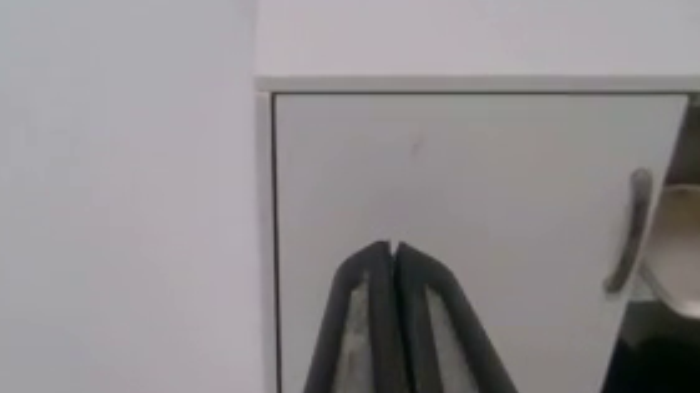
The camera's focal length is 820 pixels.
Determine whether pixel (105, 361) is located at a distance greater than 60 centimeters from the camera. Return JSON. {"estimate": true}
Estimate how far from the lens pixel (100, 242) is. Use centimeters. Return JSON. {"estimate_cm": 76.8}
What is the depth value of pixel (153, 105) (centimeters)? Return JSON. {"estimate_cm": 70.7}
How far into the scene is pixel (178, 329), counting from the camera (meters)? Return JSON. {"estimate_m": 0.831}
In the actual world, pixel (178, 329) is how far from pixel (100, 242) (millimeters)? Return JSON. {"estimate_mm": 127}
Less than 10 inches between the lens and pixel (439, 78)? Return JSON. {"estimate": false}
